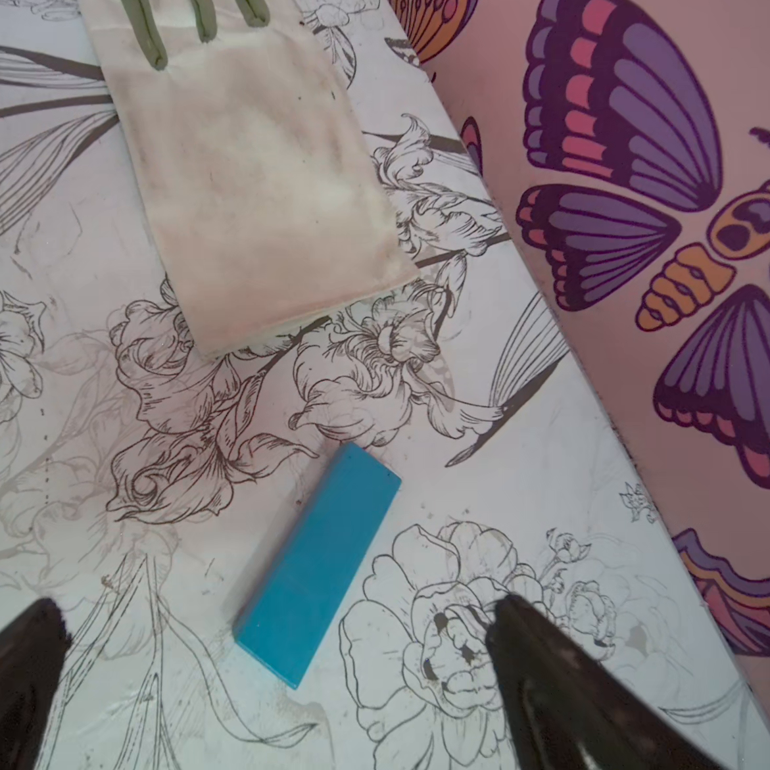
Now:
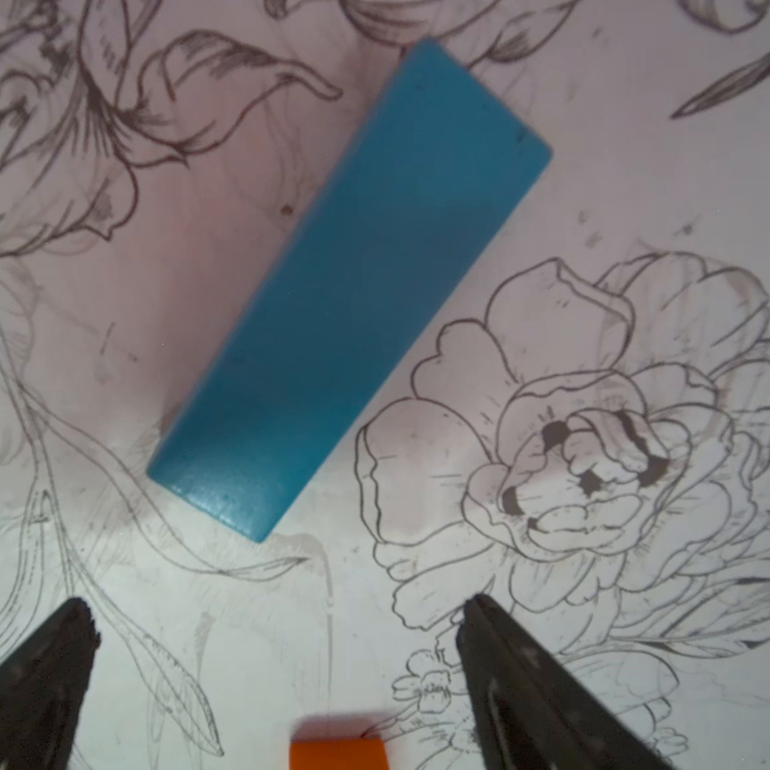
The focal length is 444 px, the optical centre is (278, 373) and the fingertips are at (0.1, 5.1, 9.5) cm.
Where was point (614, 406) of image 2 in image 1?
[465, 602]
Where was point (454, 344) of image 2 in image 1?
[380, 568]
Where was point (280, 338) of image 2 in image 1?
[304, 558]
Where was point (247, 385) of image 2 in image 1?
[290, 582]
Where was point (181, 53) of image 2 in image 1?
[256, 440]
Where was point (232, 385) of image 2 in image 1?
[283, 583]
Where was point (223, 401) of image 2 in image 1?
[279, 592]
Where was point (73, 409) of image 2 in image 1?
[184, 612]
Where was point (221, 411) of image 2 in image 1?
[273, 600]
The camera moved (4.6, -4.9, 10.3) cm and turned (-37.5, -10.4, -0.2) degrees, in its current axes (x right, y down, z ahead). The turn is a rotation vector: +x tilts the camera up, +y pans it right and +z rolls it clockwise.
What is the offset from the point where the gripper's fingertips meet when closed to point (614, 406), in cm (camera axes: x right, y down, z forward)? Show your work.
Same point in image 1: (465, 602)
Lens distortion: small, but non-square pixels can throw off triangulation
Depth ≈ 10.8 cm
Right of the camera = (x - centre x) * depth / focal length = (614 - 278) * 10.8 / 444 = 8.2 cm
Down from the camera = (y - centre y) * depth / focal length = (406 - 373) * 10.8 / 444 = 0.8 cm
Offset = (right, down, depth) - fingertips = (8.2, 0.8, 10.8) - (0.1, 5.1, 9.5) = (8.1, -4.3, 1.3) cm
Would closing now pinch that exact spot? no
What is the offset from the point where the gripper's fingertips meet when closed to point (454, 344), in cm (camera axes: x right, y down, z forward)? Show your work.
Same point in image 1: (380, 568)
Lens distortion: small, but non-square pixels can throw off triangulation
Depth ≈ 10.4 cm
Right of the camera = (x - centre x) * depth / focal length = (454 - 278) * 10.4 / 444 = 4.1 cm
Down from the camera = (y - centre y) * depth / focal length = (344 - 373) * 10.4 / 444 = -0.7 cm
Offset = (right, down, depth) - fingertips = (4.1, -0.7, 10.4) - (0.1, 5.1, 9.5) = (4.0, -5.8, 0.9) cm
Would closing now pinch that exact spot? no
